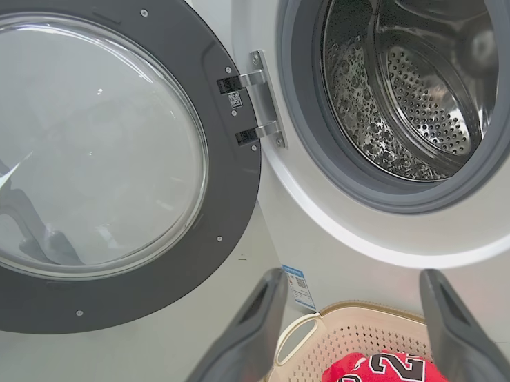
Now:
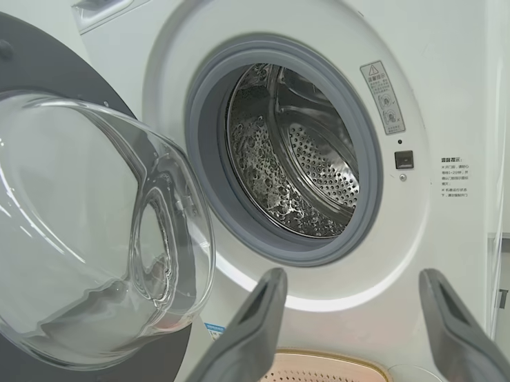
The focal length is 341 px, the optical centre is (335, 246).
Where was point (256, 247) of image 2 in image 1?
[344, 185]
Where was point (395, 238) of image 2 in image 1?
out of view
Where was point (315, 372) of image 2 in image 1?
[396, 333]
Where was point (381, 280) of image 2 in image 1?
[499, 238]
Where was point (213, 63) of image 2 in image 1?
out of view
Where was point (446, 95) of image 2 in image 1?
out of view
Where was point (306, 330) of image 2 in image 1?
[391, 286]
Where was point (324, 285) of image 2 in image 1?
[421, 238]
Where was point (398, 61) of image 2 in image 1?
out of view
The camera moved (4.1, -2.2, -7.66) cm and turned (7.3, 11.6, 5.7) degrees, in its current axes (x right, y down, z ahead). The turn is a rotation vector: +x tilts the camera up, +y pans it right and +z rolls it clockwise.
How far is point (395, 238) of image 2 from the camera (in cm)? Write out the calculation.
Same point in image 1: out of view, so can't triangulate
Estimated depth ≈ 45.3 cm
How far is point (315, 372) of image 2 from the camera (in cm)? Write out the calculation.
Same point in image 1: (396, 333)
Lens distortion: small
Corrected for the turn = (396, 333) rotated by (-7.3, -11.6, -5.7) degrees = (338, 376)
Disparity in x = 338 - 315 = 23 px
Pixels from centre = 338 - 335 = 3 px
Depth = (focal length × move right - pixels from centre × move ahead) / disparity = (341 × 4.1 - 3 × (-7.66)) / 23 = (1398.1 - (-22.98)) / 23 = 1421.08 / 23 = 61.8 cm
